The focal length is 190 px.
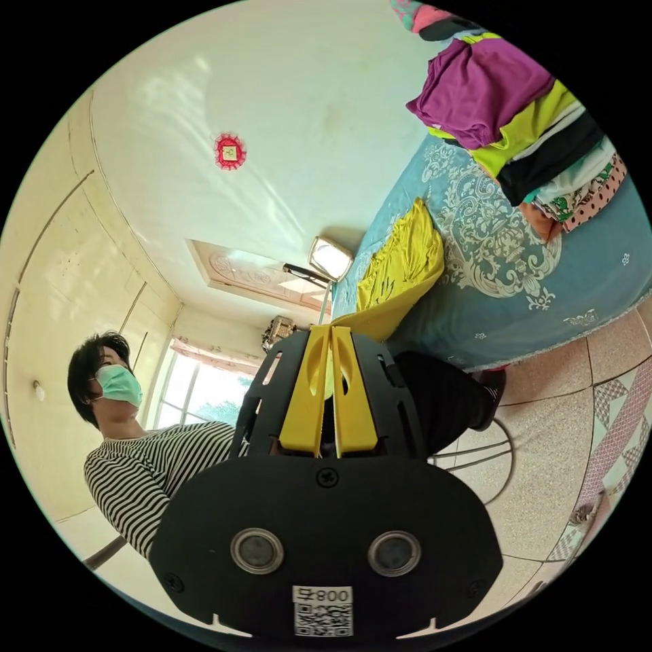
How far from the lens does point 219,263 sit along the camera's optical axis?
89.89 inches

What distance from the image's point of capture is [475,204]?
12.97 inches

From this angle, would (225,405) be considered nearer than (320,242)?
No

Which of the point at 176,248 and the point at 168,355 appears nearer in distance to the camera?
the point at 176,248

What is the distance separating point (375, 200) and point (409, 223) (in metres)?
0.619

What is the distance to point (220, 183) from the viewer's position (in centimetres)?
109.3

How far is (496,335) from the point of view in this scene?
0.324 meters

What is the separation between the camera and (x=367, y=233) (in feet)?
4.289

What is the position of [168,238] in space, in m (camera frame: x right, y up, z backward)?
(-2.021, 1.169, -1.716)

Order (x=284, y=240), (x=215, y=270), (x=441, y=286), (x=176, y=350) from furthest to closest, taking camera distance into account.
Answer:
(x=176, y=350) > (x=215, y=270) > (x=284, y=240) > (x=441, y=286)

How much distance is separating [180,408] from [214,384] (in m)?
1.037

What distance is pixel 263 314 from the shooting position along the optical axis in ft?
10.822

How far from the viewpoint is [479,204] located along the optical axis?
1.037ft

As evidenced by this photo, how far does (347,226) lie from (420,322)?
1.196 meters

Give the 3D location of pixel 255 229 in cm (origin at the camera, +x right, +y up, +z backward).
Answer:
(-67.6, 94.2, -154.8)

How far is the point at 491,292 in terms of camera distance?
281mm

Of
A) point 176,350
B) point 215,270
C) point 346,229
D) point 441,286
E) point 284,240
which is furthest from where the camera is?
point 176,350

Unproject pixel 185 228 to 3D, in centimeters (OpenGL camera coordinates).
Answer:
(-157.6, 113.0, -155.6)

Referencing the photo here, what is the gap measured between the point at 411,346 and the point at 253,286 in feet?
8.710

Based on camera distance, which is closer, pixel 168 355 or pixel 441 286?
pixel 441 286

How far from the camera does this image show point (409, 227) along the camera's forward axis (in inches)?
25.61

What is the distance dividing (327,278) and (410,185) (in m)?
1.357

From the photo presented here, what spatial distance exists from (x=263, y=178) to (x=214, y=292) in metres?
2.336
